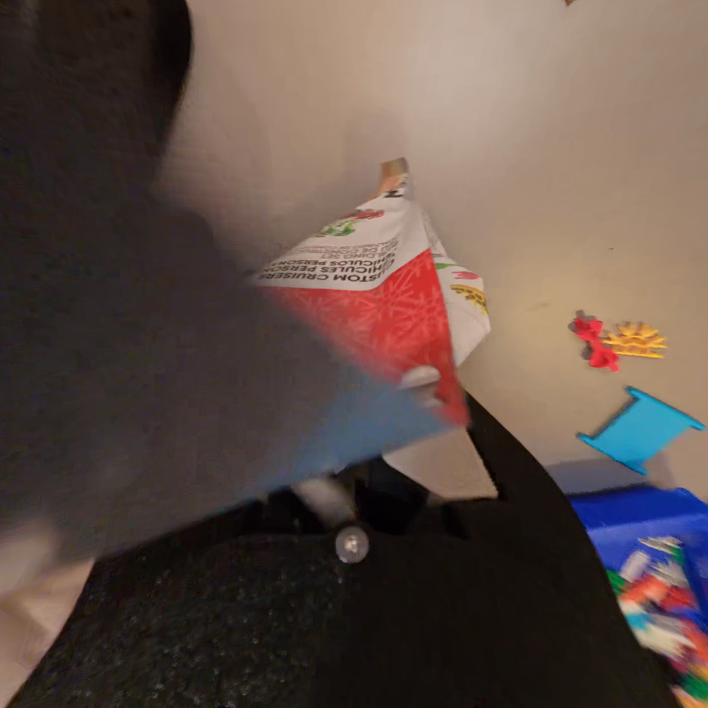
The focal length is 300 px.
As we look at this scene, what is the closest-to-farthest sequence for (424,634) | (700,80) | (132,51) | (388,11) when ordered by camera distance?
(424,634), (700,80), (388,11), (132,51)

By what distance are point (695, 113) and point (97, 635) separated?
1.097 ft

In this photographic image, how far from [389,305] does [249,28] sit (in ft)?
1.04

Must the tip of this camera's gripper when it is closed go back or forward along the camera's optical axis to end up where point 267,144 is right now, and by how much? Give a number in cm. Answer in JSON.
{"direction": "forward", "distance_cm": 12.1}

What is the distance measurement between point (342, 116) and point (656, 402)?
1.102 feet

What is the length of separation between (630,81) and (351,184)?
0.19 meters

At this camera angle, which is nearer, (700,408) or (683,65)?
(683,65)

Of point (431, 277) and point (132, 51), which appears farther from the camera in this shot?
point (132, 51)

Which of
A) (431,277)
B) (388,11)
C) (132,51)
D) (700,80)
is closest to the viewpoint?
(431,277)

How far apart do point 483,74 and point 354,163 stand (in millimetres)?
106

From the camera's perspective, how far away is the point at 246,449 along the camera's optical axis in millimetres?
72

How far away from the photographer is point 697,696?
0.933ft

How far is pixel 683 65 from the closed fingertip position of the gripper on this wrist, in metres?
0.25

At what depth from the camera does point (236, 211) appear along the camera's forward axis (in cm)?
30.6

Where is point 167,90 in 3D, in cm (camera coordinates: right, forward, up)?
(-17.3, 27.4, 24.4)

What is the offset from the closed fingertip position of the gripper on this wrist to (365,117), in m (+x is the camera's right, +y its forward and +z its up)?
(0.009, 0.087, 0.175)

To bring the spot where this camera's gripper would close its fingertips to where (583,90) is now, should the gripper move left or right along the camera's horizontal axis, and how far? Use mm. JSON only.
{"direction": "right", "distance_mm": 147}

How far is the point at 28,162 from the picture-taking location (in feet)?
0.51

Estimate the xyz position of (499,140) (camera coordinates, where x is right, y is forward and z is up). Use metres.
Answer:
(0.105, 0.215, 0.154)

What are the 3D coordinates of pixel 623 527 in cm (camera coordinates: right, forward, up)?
(19.8, 21.9, -12.8)

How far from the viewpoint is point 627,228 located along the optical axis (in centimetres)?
20.6

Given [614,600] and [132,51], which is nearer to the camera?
[614,600]

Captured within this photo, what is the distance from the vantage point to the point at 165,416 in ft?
0.20

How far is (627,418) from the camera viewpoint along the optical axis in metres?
0.24

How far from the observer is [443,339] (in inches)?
2.83

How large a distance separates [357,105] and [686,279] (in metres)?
0.27

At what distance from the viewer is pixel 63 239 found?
0.327 feet
